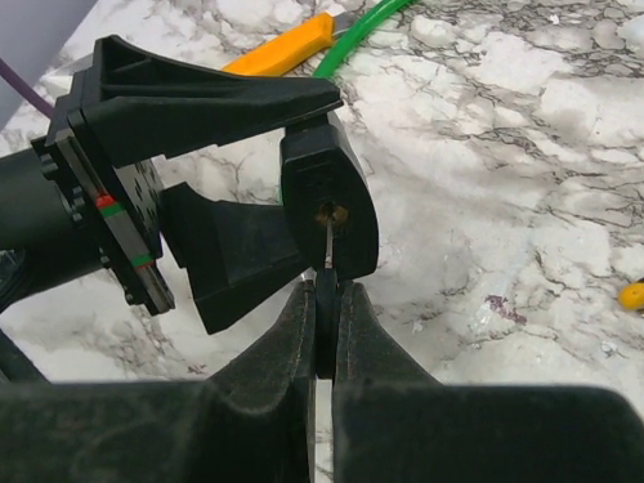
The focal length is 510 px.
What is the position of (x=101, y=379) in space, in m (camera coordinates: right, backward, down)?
(-0.159, -0.376, 0.099)

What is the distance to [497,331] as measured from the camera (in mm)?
274

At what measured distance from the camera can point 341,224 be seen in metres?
0.173

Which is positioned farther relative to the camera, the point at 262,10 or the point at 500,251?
the point at 262,10

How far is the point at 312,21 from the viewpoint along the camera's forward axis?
1.268ft

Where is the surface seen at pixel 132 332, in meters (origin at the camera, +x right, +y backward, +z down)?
(-0.138, -0.378, 0.067)

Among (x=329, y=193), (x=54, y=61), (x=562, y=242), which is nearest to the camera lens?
(x=329, y=193)

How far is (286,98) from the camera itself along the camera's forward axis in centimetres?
17.3

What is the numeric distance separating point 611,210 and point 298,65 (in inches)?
9.85

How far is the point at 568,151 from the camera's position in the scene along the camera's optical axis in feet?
0.951

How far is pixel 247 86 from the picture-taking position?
185 mm

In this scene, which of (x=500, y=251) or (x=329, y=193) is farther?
(x=500, y=251)

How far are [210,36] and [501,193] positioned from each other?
0.303 meters

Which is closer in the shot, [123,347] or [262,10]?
[123,347]

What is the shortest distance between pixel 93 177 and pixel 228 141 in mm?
45

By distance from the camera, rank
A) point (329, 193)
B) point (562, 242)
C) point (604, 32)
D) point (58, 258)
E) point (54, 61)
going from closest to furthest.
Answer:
1. point (329, 193)
2. point (58, 258)
3. point (562, 242)
4. point (604, 32)
5. point (54, 61)

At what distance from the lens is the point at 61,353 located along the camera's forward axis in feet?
1.313

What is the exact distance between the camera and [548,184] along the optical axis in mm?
289

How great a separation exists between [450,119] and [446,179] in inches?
1.76

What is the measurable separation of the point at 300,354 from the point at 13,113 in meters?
0.622

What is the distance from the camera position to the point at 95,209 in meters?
0.173

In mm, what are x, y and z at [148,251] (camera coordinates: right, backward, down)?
(-62, -186, 4)
